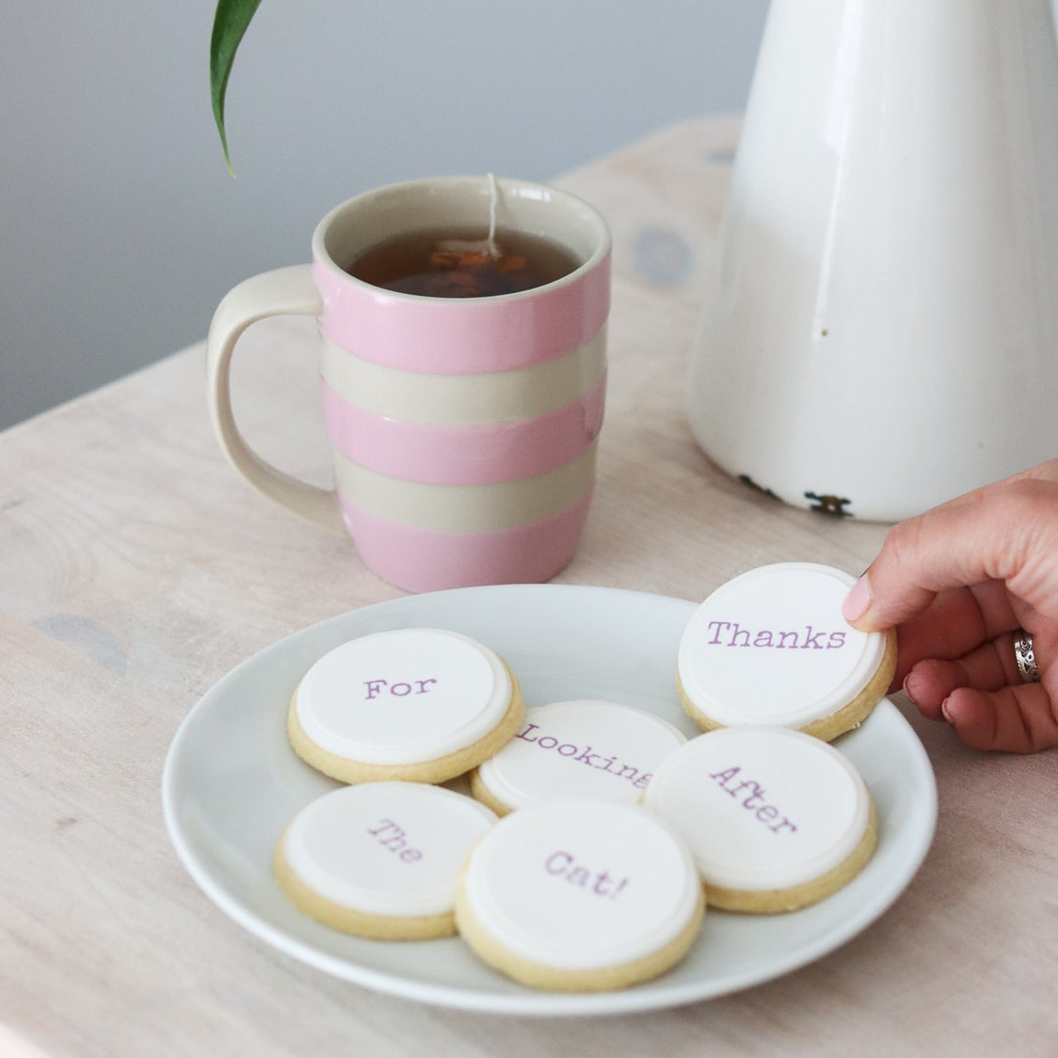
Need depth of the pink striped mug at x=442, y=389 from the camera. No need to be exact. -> 57 centimetres
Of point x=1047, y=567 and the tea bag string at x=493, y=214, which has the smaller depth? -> Point x=1047, y=567
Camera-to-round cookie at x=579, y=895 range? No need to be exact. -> 46 centimetres
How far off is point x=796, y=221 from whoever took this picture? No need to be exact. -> 60 centimetres
